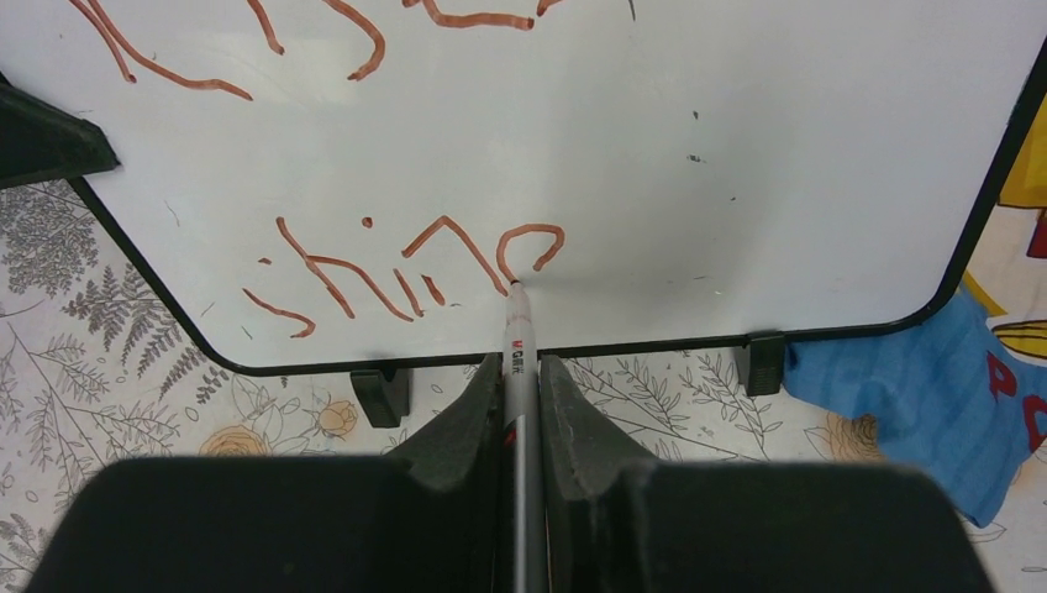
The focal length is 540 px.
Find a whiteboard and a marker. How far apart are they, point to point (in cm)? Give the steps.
Whiteboard: pixel (692, 148), depth ≈ 16.5 cm
Marker: pixel (515, 324), depth ≈ 16.4 cm
Gap across the image ≈ 7.7 cm
Depth gap = 16.5 − 16.4 = 0.1 cm
Distance = √(gap across the image² + depth gap²) = √(7.7² + 0.1²) = 7.7 cm
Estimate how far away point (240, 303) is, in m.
0.220
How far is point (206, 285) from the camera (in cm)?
21.6
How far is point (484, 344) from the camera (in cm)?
22.3
